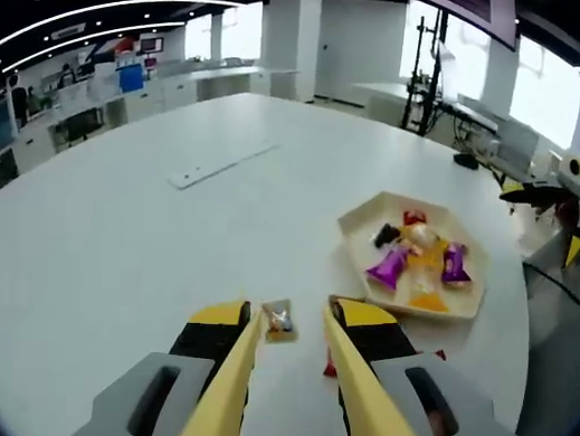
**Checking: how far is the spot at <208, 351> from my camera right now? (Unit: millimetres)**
That's 68 millimetres.

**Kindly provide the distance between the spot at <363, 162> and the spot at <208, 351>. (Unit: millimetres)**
The distance is about 498 millimetres.

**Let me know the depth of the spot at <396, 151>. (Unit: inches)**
It's about 22.6 inches away.

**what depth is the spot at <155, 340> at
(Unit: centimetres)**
17.4 centimetres from the camera.

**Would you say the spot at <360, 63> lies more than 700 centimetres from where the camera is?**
No.

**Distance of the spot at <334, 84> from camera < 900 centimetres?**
Yes.

